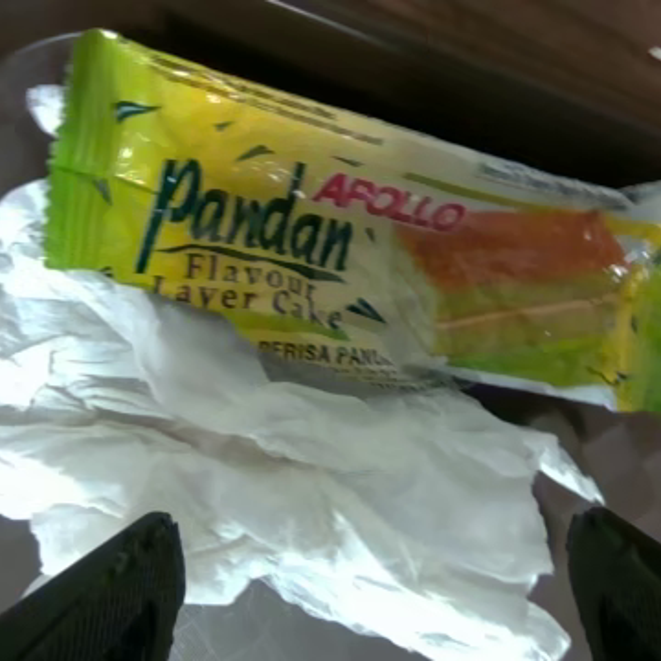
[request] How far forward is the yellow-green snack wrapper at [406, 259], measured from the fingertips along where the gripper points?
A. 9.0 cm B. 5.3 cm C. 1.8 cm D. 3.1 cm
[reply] B
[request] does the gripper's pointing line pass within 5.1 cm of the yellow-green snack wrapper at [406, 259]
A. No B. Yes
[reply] B
